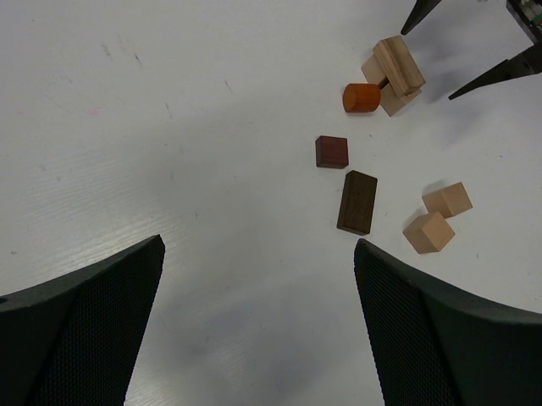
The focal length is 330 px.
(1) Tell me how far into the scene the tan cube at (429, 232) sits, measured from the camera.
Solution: 32.4 centimetres
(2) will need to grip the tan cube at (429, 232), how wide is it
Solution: 4.0 centimetres
